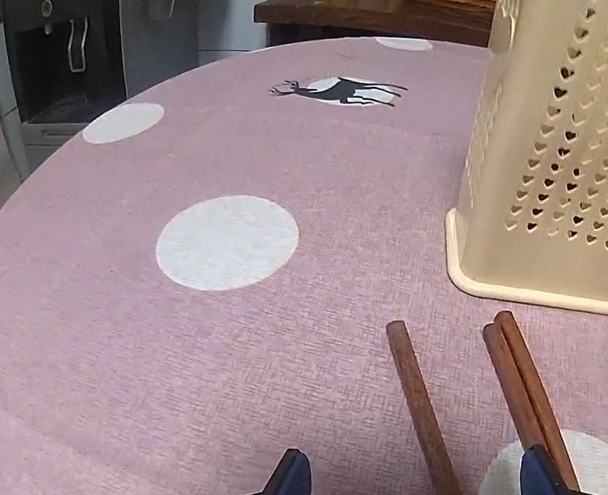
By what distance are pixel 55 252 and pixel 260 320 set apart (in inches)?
5.17

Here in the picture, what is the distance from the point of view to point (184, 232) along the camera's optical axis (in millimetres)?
221

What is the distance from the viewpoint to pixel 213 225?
0.734ft

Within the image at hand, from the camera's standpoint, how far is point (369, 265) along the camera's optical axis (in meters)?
0.20

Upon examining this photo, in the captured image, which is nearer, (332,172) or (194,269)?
(194,269)

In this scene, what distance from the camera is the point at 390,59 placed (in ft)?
1.45

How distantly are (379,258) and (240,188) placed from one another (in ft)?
0.30

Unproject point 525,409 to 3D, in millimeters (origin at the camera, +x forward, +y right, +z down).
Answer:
(131, 74, 54)

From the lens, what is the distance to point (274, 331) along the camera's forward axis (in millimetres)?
170

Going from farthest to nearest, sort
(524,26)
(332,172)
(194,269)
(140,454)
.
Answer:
(332,172)
(194,269)
(140,454)
(524,26)

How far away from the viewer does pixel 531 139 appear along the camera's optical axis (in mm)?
131

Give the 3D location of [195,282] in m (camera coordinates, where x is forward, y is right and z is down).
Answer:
(0.193, -0.048, 0.014)

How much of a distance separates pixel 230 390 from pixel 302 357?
0.096ft

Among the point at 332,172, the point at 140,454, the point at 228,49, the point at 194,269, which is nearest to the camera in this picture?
the point at 140,454

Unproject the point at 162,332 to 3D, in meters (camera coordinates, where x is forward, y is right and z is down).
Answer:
(0.173, -0.058, 0.031)

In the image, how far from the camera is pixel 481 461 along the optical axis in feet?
0.41

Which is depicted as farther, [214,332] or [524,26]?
[214,332]

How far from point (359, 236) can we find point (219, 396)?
102 mm

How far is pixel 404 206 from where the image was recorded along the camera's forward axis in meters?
0.23

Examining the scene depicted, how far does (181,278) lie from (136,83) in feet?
2.34

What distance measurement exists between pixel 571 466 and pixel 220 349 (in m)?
0.13

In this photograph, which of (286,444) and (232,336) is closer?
(286,444)

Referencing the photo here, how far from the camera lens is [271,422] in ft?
0.46
